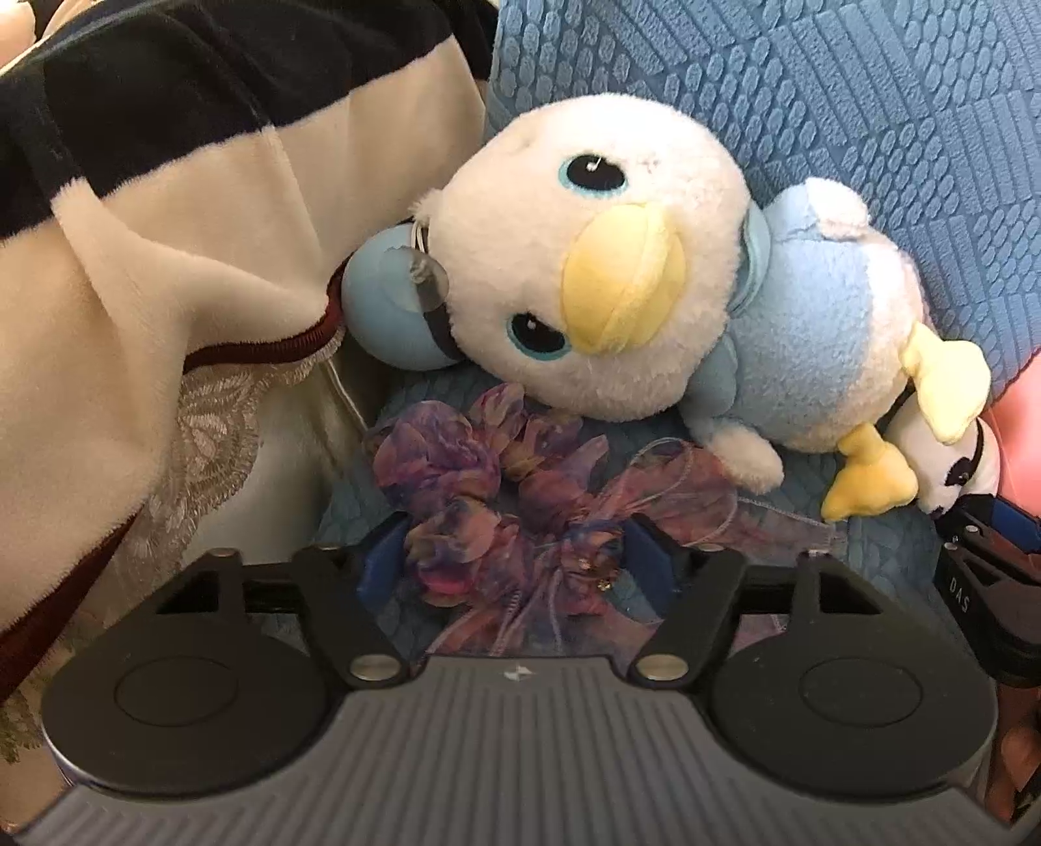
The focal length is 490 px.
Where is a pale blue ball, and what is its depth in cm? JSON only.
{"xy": [391, 306], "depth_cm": 18.7}
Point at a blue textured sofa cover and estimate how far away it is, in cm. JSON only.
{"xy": [781, 98], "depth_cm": 16.7}
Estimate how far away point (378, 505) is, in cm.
19.0
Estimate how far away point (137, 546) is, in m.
0.100
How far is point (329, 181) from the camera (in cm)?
16.3
